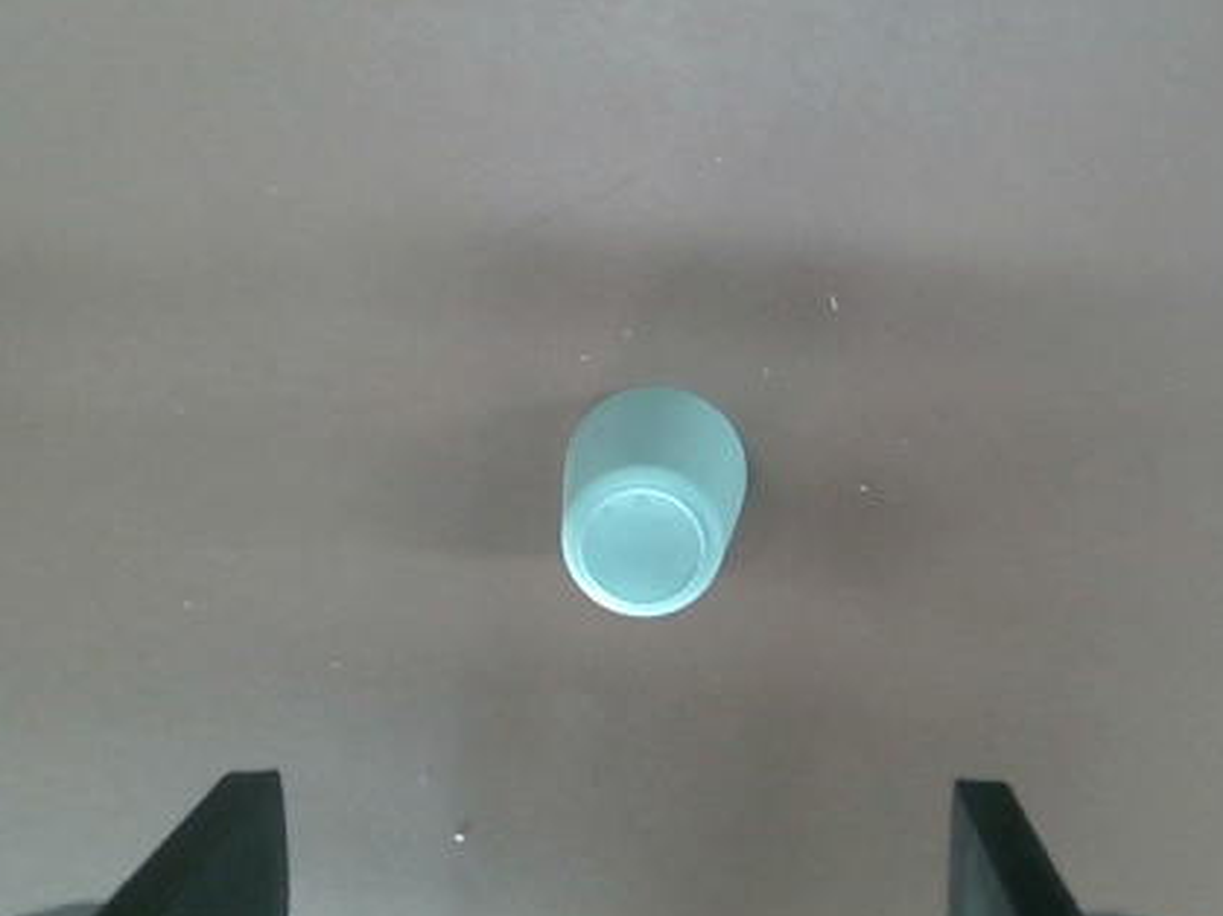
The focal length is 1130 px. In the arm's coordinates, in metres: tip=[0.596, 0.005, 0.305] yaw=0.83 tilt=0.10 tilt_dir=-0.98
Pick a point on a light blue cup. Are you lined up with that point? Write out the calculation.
Light blue cup: at (655, 479)
Going straight down, the gripper lands at: (689, 381)
Error right in the image ≈ -0.010 m
Error up in the image ≈ -0.019 m
Image right, in the arm's axes = (cos(yaw), sin(yaw)) = (cos(0.83), sin(0.83)) = (0.675, 0.738)
Image up, in the arm's axes = (-sin(yaw), cos(yaw)) = (-0.738, 0.675)
Move = error right · image right + error up · image up = -0.010 · (0.675, 0.738) + (-0.019) · (-0.738, 0.675) = (0.007, -0.020) m
Goal = tip + move = (0.596, 0.005) + (0.007, -0.020) = (0.603, -0.015) m
Distance to move = √(0.007² + (-0.020)²) = 0.021 m
Lined up (within 0.02 m)? 0.021 ≥ 0.02, so no
